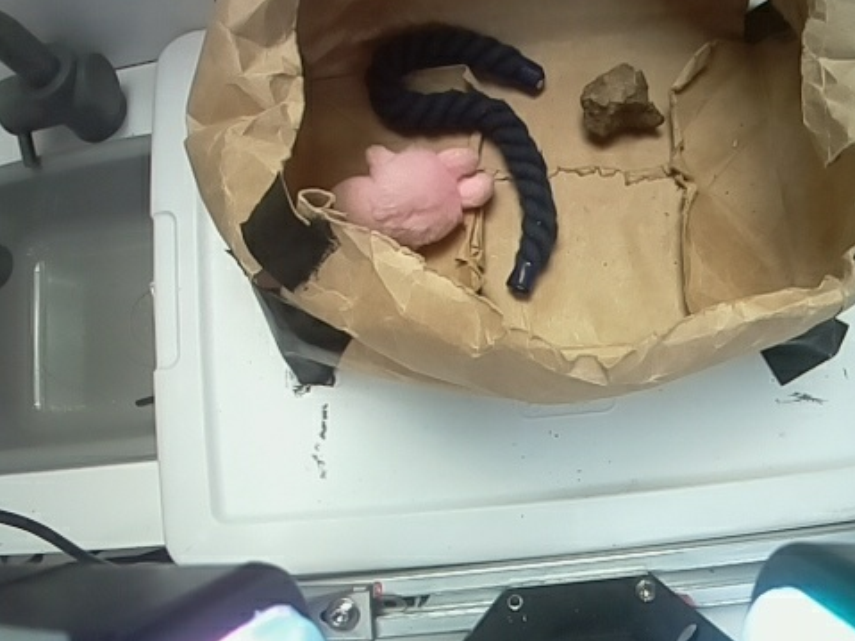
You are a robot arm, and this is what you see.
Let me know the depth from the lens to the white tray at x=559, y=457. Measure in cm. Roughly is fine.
The camera is 29 centimetres from the white tray at x=559, y=457.
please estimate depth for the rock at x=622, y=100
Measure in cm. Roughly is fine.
I'd say 27 centimetres.
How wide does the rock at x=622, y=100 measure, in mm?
It's about 32 millimetres across.
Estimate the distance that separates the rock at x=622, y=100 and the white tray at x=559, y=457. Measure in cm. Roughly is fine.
Somewhere around 17 centimetres.
